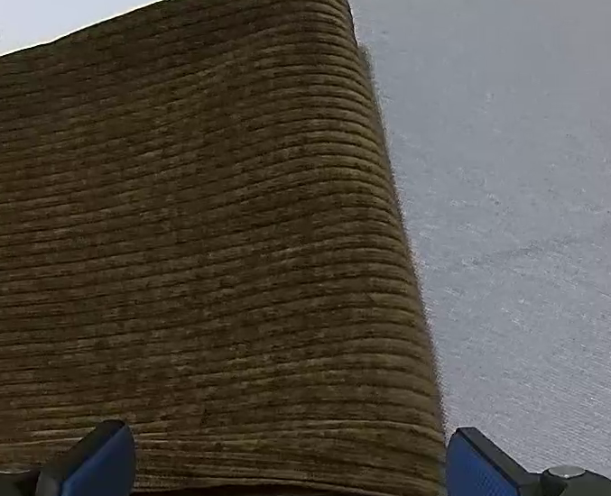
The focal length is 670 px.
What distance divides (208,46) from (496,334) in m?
0.183

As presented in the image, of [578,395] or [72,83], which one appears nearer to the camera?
[578,395]

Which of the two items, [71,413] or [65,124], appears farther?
[65,124]

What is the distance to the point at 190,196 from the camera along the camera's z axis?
28.3 centimetres

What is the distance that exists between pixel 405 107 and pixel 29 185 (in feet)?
0.621

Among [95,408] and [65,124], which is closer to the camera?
[95,408]

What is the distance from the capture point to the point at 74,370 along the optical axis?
10.10 inches

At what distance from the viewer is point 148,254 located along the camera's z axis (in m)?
0.275

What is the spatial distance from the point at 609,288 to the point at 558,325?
0.030 meters

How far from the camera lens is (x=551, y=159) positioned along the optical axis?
30.3 centimetres

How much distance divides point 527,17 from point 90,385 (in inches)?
11.80

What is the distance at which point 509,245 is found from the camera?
0.926 ft

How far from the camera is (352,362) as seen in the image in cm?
22.3

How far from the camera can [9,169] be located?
1.048 ft

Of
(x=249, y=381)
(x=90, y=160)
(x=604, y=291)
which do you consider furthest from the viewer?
(x=90, y=160)

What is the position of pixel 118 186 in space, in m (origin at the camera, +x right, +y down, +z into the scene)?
(-0.084, -0.028, 0.298)

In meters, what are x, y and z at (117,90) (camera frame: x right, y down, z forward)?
(-0.092, -0.078, 0.319)

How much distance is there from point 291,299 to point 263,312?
0.011 meters

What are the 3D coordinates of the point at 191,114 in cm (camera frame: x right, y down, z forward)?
(-5.1, -6.1, 30.0)

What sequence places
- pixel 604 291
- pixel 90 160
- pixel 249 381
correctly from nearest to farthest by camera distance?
pixel 249 381, pixel 604 291, pixel 90 160

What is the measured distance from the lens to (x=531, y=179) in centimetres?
29.9

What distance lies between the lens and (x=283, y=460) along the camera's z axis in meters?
0.208

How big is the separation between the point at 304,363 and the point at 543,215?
0.134 m
